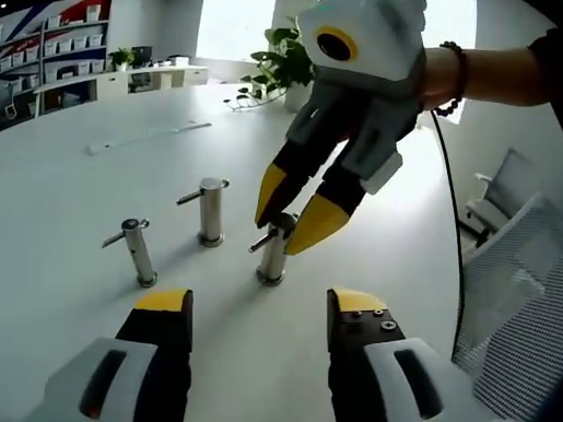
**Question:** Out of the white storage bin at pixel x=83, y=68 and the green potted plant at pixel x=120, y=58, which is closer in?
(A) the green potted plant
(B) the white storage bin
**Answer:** (A) the green potted plant

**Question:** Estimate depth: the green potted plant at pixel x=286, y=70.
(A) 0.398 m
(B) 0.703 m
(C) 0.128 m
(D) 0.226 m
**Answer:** (B) 0.703 m

